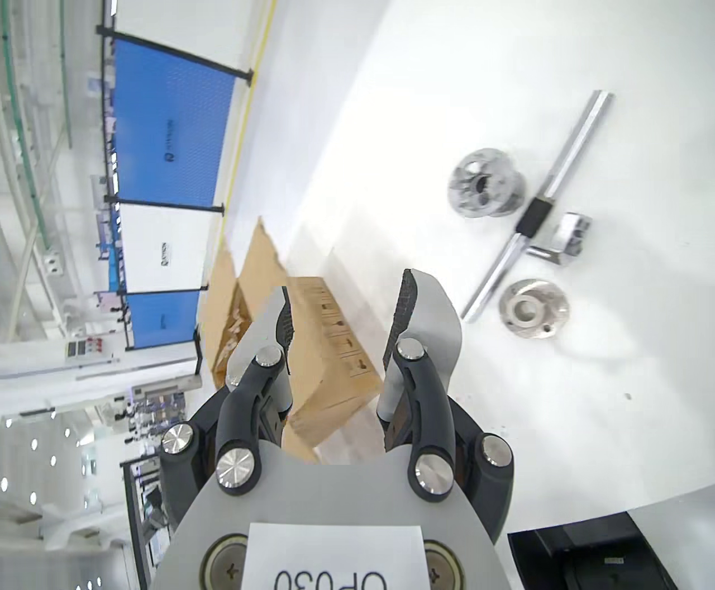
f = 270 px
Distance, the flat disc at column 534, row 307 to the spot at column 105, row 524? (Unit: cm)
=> ~761.9 centimeters
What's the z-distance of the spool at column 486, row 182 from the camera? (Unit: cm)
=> ~22.2 centimeters
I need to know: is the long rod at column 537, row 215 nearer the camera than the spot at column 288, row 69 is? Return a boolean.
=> true
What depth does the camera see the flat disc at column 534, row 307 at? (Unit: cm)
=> ~23.1 centimeters
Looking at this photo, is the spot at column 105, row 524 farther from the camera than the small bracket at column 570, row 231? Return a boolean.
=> true
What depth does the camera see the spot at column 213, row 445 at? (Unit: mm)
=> ~71 millimeters
